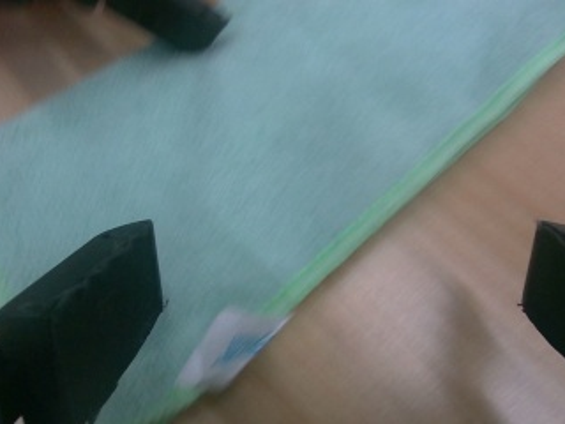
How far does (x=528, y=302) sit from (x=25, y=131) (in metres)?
0.179

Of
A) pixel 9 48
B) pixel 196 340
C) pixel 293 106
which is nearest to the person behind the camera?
pixel 196 340

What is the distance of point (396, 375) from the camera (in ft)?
0.350

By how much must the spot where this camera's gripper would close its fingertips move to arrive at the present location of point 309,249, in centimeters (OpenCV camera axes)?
(-0.7, 0.6, 1.3)

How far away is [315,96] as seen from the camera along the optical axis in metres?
0.150

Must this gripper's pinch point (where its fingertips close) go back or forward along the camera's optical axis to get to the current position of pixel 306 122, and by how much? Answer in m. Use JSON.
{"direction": "forward", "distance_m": 0.033}

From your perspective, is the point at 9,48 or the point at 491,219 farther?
the point at 9,48

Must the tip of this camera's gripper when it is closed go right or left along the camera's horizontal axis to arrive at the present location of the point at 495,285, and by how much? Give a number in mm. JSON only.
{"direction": "right", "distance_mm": 50}

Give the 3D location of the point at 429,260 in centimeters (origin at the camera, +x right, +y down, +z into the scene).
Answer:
(4.7, 1.5, 11.9)

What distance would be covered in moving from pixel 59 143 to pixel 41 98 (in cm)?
2.7

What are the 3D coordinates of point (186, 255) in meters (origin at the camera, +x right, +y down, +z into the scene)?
(-0.031, 0.014, 0.128)

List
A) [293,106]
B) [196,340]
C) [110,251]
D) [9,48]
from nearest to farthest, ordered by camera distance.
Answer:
1. [110,251]
2. [196,340]
3. [293,106]
4. [9,48]

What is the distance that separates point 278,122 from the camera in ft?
0.479

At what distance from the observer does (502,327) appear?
0.358 ft

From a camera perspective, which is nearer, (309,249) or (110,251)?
(110,251)

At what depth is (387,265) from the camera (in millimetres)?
120

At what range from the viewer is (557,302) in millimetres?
74

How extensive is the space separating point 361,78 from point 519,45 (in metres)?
0.069

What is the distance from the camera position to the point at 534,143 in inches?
5.23

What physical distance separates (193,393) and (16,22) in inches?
7.25

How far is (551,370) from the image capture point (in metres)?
0.103

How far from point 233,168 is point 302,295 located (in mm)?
52

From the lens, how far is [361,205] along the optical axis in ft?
0.424

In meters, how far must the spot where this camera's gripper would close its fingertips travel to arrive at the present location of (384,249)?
0.021

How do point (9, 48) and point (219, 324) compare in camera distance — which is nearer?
point (219, 324)

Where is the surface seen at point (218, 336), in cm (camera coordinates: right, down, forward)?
(-1.9, 3.7, 11.5)
